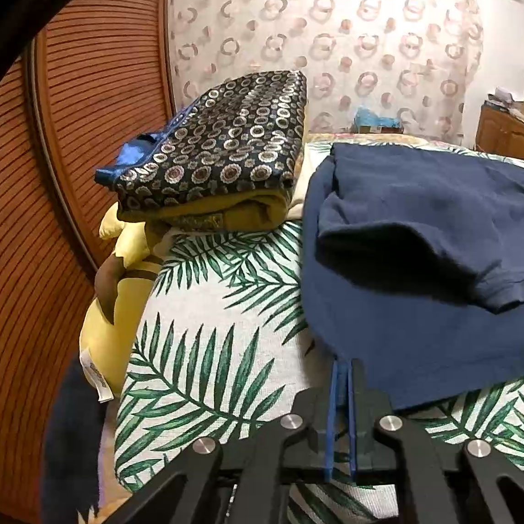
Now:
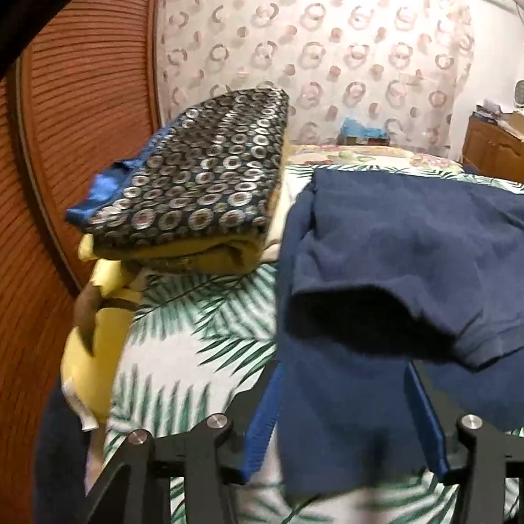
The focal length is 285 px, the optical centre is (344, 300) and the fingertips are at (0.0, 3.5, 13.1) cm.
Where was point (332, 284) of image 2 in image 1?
[357, 225]
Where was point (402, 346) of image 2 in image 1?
[424, 287]
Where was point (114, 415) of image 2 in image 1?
[133, 361]
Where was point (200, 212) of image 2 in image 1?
[229, 167]
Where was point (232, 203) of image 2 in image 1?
[260, 159]
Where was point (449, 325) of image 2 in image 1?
[470, 266]
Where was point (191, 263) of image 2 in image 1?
[218, 220]
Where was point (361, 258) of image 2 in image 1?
[383, 208]
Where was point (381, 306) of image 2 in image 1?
[402, 251]
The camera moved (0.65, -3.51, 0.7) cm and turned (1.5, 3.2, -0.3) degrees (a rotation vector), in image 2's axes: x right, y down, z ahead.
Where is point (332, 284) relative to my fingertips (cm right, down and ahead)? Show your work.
Match in image 1: (357, 225)
Lens distortion: small
Without the rotation = (357, 225) rotated by (-1.5, -3.2, 0.3) degrees = (341, 233)
Disparity in y = 233 - 284 = -51 px
Pixels from centre = 233 - 300 = -67 px
Depth = (focal length * move down - pixels from centre * move ahead) / disparity = (285 * (-3.51) - (-67) * 0.7) / (-51) = (-1000.35 - (-46.9)) / (-51) = -953.45 / (-51) = 18.7 cm
Right of the camera = (x - centre x) * depth / focal length = (332 - 344) * 18.7 / 285 = -0.8 cm
Down from the camera = (y - centre y) * depth / focal length = (284 - 300) * 18.7 / 285 = -1.0 cm
From the fingertips = (right, down, depth) - fingertips = (-0.8, -1.0, 18.7) - (0.0, 3.5, 13.1) = (-0.8, -4.5, 5.6) cm
Would the fingertips close on that exact spot? no
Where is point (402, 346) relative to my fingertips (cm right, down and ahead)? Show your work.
Match in image 1: (424, 287)
Lens distortion: small
Without the rotation = (424, 287) rotated by (-1.5, -3.2, 0.3) degrees = (407, 295)
Disparity in y = 295 - 346 = -51 px
Pixels from centre = 295 - 300 = -5 px
Depth = (focal length * move down - pixels from centre * move ahead) / disparity = (285 * (-3.51) - (-5) * 0.7) / (-51) = (-1000.35 - (-3.5)) / (-51) = -996.85 / (-51) = 19.5 cm
Right of the camera = (x - centre x) * depth / focal length = (402 - 344) * 19.5 / 285 = 4.0 cm
Down from the camera = (y - centre y) * depth / focal length = (346 - 300) * 19.5 / 285 = 3.1 cm
From the fingertips = (right, down, depth) - fingertips = (4.0, 3.1, 19.5) - (0.0, 3.5, 13.1) = (4.0, -0.4, 6.4) cm
Would the fingertips close on that exact spot? no
